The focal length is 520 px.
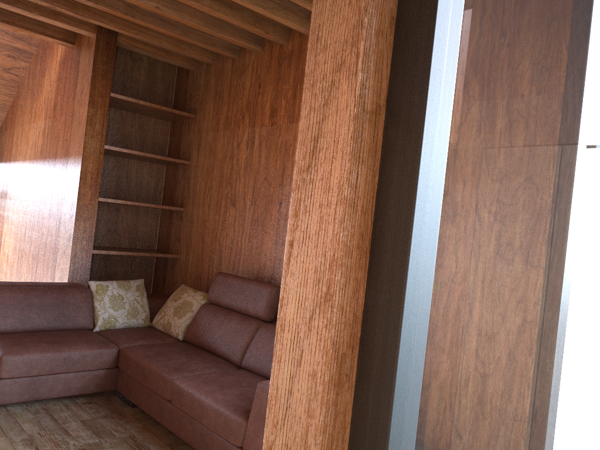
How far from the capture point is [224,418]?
2.20 metres

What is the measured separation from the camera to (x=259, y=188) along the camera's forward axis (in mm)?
3491

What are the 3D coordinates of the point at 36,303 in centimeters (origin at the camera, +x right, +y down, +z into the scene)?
(-165, 45, 314)

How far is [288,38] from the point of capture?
134 inches

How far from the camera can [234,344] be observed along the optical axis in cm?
293

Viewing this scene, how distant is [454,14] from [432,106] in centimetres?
12

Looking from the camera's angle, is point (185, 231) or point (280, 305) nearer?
point (280, 305)

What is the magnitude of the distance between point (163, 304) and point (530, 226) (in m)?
3.36

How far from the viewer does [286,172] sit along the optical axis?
130 inches

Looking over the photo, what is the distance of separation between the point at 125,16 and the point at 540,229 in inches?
131

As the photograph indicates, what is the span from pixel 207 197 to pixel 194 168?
0.34 metres

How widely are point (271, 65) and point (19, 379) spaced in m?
2.40

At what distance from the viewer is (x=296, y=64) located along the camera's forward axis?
3.32 meters

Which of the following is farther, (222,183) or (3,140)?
(3,140)

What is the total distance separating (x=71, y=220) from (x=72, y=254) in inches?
9.5

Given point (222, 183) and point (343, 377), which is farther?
point (222, 183)

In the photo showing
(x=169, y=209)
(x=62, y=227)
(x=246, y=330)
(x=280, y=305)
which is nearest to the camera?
(x=280, y=305)

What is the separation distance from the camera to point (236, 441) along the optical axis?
2.13 meters

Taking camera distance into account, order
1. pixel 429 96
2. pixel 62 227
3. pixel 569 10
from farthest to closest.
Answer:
pixel 62 227 → pixel 429 96 → pixel 569 10

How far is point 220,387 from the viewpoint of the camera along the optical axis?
244cm

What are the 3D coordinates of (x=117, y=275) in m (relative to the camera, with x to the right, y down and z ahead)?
(-1.57, 0.39, 4.28)

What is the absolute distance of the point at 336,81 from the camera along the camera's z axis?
25.3 inches

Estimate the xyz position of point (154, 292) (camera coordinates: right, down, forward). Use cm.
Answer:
(-131, 55, 444)
